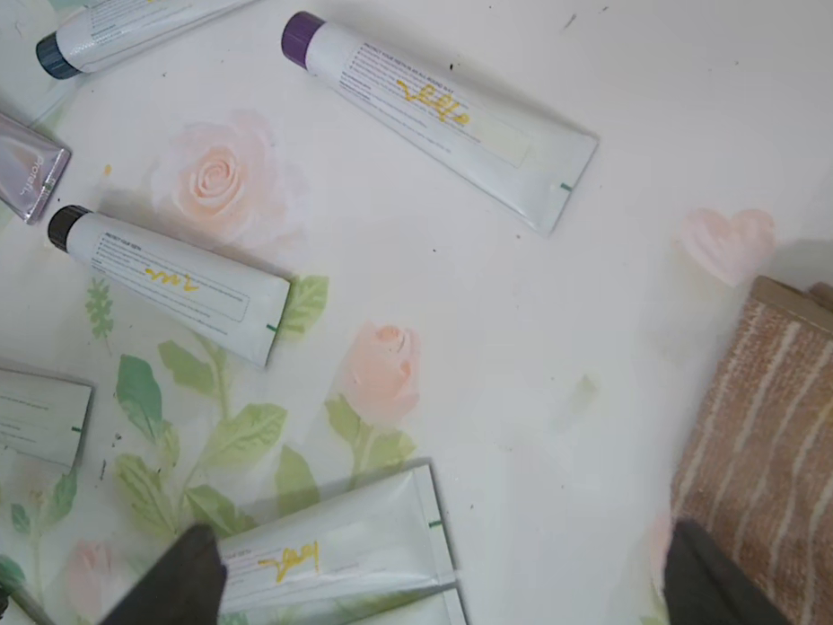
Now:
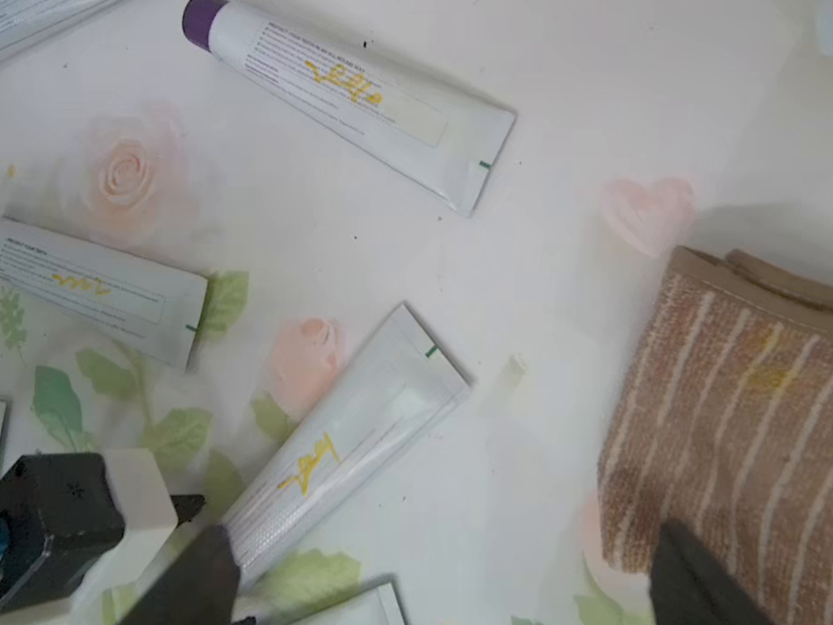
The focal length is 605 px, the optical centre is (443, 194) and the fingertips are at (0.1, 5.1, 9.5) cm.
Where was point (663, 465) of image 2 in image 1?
[738, 491]
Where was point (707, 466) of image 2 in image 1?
[784, 495]
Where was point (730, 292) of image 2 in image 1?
[815, 323]
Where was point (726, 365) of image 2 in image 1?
[808, 396]
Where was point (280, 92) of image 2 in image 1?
[370, 108]
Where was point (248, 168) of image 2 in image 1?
[333, 178]
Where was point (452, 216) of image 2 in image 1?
[531, 235]
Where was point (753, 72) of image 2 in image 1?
out of view
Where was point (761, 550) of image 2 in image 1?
out of view
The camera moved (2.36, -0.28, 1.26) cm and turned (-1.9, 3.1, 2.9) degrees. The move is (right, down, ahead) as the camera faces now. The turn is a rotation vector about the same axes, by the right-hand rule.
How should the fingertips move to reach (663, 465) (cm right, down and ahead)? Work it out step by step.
In image 1: (738, 491)
Lens distortion: small
With the camera's turn undone = (738, 491) rotated by (1.9, -3.1, -2.9) degrees = (708, 446)
Parallax in x = 708 − 663 = 45 px
Pixels from centre = 708 − 443 = 265 px
Depth = (focal length × move right − pixels from centre × move ahead) / parallax = (605 × 2.36 − 265 × 1.26) / 45 = (1427.8 − 333.9) / 45 = 1093.9 / 45 = 24.3 cm
Right of the camera ≈ 8.9 cm
Down from the camera ≈ 10.2 cm
Offset = (right, down, depth) − fingertips = (8.9, 10.2, 24.3) − (0.1, 5.1, 9.5) = (8.8, 5.1, 14.8) cm
If I closed now, would that point be between the fingertips? no
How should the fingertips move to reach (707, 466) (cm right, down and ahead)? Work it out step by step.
In image 1: (784, 495)
Lens distortion: small
With the camera's turn undone = (784, 495) rotated by (1.9, -3.1, -2.9) degrees = (751, 446)
Parallax in x = 751 − 707 = 44 px
Pixels from centre = 751 − 443 = 308 px
Depth = (focal length × move right − pixels from centre × move ahead) / parallax = (605 × 2.36 − 308 × 1.26) / 44 = (1427.8 − 388.08) / 44 = 1039.72 / 44 = 23.6 cm
Right of the camera ≈ 10.3 cm
Down from the camera ≈ 9.9 cm
Offset = (right, down, depth) − fingertips = (10.3, 9.9, 23.6) − (0.1, 5.1, 9.5) = (10.2, 4.8, 14.1) cm
If I closed now, would that point be between the fingertips? no
